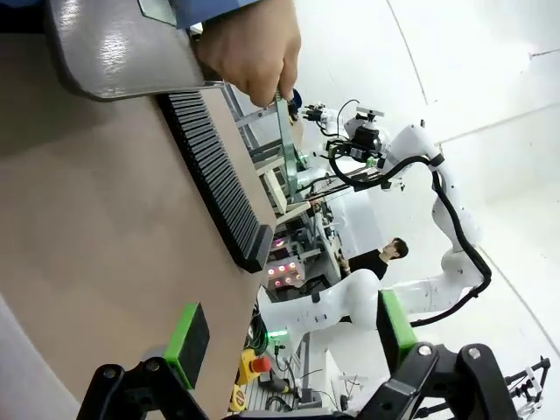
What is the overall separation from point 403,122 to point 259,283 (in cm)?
401.7

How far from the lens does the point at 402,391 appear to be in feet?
0.261

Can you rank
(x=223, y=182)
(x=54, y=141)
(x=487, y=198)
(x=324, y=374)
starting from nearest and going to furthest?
(x=54, y=141) → (x=223, y=182) → (x=324, y=374) → (x=487, y=198)

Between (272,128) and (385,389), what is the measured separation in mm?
3871

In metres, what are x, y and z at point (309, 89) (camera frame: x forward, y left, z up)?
(3.949, -0.390, 1.645)

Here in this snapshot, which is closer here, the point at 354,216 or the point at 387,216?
the point at 354,216

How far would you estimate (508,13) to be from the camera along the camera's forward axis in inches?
120.40

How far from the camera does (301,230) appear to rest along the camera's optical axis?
292.2 cm

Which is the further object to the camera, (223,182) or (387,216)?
(387,216)

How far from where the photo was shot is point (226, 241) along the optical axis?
0.636 metres

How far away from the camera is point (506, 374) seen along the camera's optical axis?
205.8cm

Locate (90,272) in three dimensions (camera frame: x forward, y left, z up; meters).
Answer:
(0.289, 0.198, -0.061)

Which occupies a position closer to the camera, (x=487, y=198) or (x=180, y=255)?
(x=180, y=255)

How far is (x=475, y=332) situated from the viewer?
268.1 cm

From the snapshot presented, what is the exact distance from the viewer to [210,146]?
67.2 centimetres

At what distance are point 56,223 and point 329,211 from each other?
263.4 cm

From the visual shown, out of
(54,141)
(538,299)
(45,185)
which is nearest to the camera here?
(45,185)

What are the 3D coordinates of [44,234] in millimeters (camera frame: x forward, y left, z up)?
(243, 224, -19)

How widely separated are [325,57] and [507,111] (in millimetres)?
2928

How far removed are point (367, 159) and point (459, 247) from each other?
40.1 cm

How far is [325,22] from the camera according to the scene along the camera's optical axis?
3.514 metres

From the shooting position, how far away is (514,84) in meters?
3.570

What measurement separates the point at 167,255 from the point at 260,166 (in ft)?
5.541
